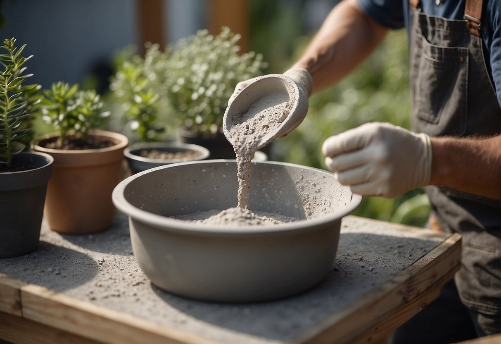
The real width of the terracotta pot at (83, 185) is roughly 16cm.
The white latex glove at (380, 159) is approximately 10cm in width.
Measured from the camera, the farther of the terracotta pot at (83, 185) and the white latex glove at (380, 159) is the terracotta pot.
